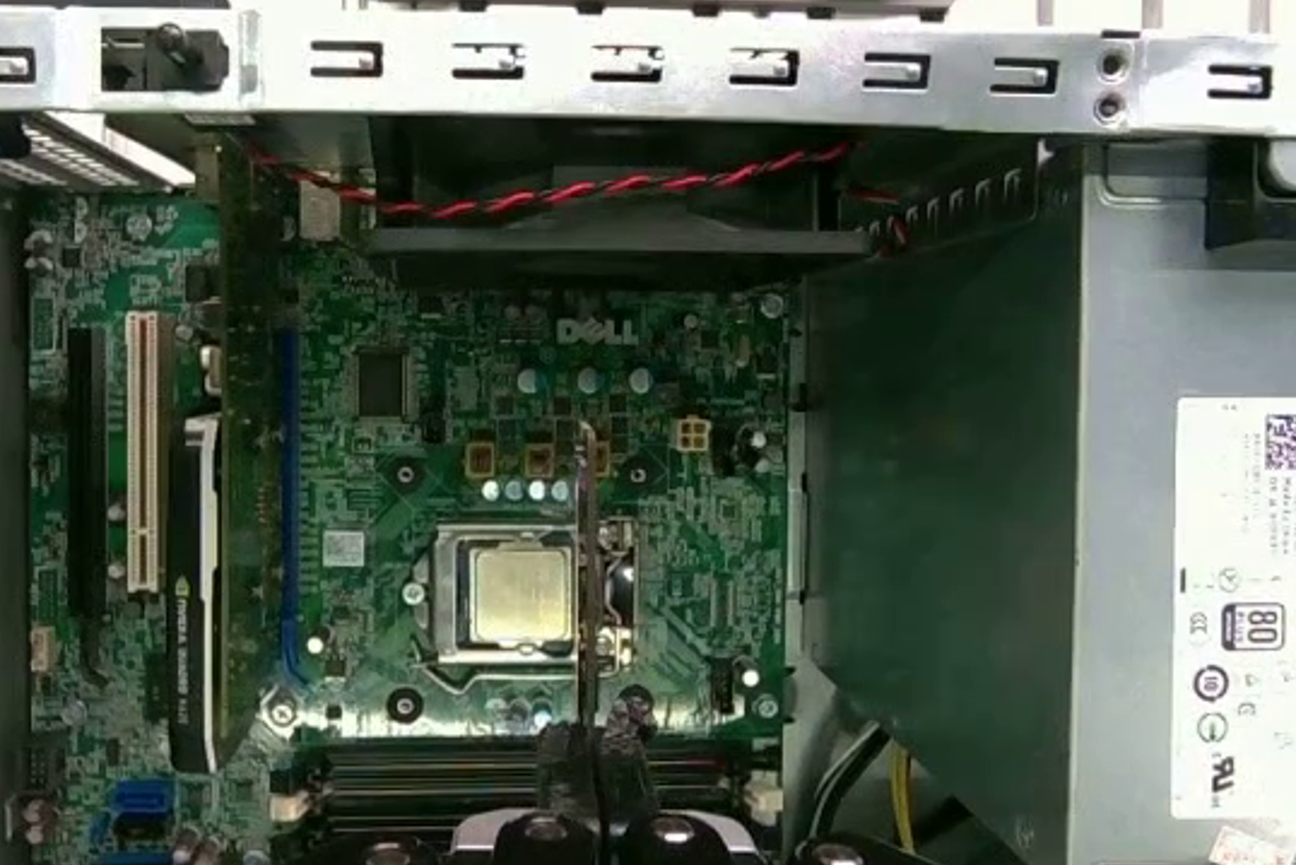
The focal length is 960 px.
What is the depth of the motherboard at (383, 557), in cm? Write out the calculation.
Actual span ≈ 24.2 cm
Endpoints: (33, 548), (784, 569)
Apparent span = √((784 - 33)² + (569 - 548)²) = 751 px
Distance from the camera = focal length × actual span / apparent span = 960 × 24.2 / 751 = 30.9 cm
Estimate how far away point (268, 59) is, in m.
0.148
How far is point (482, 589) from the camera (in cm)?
30.3
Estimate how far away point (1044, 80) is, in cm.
15.7
